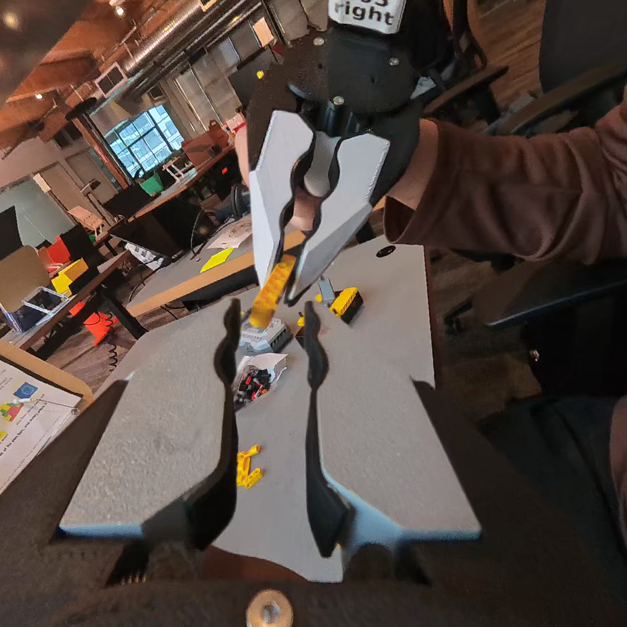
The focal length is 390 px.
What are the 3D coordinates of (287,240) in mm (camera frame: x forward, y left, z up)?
(813, 58, 147)

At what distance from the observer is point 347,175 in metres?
0.208

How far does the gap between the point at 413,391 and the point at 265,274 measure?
0.115 meters

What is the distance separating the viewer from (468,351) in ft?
4.630

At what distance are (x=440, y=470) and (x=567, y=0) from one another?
145.0cm

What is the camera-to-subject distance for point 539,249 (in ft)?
1.203

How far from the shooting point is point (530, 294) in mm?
448

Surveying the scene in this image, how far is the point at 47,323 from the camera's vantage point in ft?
5.991

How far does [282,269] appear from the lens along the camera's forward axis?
0.614 ft

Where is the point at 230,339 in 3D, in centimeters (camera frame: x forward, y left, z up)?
(10.8, 2.4, -0.7)

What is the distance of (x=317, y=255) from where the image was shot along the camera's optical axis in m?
0.194

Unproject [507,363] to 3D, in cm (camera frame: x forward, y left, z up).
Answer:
(128.9, -59.3, -15.7)

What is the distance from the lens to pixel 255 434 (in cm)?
47.6

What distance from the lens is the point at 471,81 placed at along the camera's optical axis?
127.0cm

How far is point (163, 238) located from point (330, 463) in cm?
119.0

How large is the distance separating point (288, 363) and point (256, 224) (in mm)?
390
